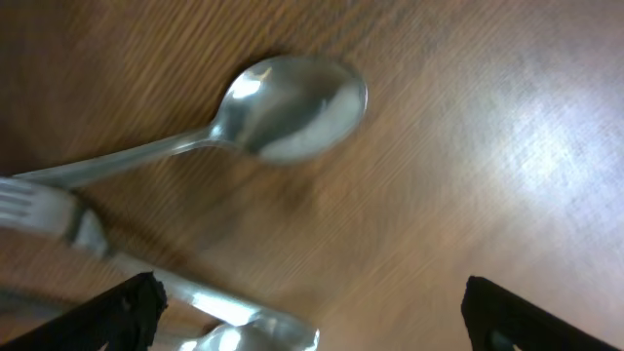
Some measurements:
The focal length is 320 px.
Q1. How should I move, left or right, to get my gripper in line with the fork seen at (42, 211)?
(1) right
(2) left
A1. 2

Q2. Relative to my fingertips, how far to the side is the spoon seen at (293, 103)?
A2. 0.007 m to the left

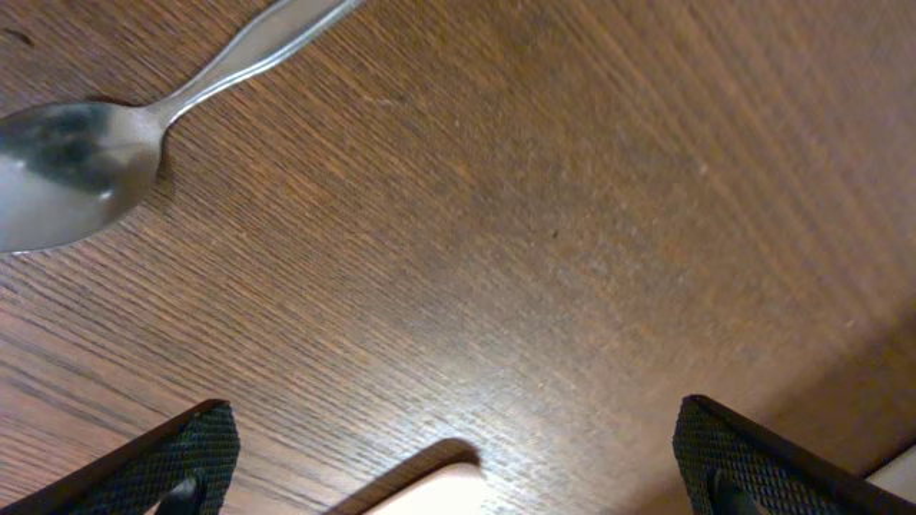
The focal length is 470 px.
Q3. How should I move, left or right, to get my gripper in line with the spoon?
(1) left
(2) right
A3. 1

